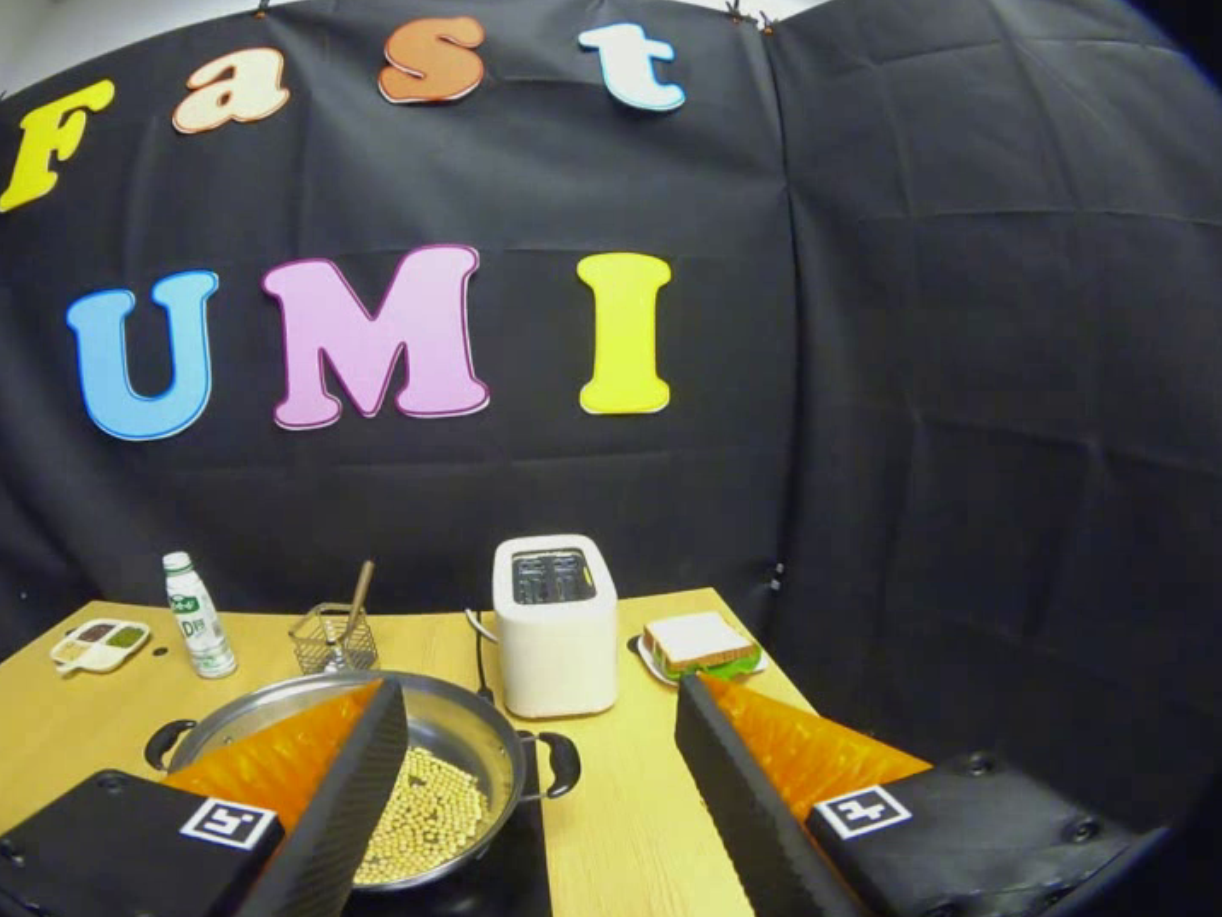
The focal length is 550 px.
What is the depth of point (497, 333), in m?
0.916
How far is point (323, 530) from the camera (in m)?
0.927
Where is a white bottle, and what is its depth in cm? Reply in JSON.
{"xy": [197, 617], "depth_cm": 59.7}
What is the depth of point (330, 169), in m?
0.823
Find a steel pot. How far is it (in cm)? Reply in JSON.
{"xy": [475, 738], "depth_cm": 41.2}
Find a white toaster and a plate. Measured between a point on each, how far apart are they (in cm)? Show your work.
White toaster: pixel (557, 620), depth ≈ 50.7 cm
Plate: pixel (657, 663), depth ≈ 60.2 cm
Gap across the image ≈ 16.5 cm
Depth gap = 60.2 − 50.7 = 9.5 cm
Straight-line distance = √(gap across the image² + depth gap²) = √(16.5² + 9.5²) = 19.0 cm
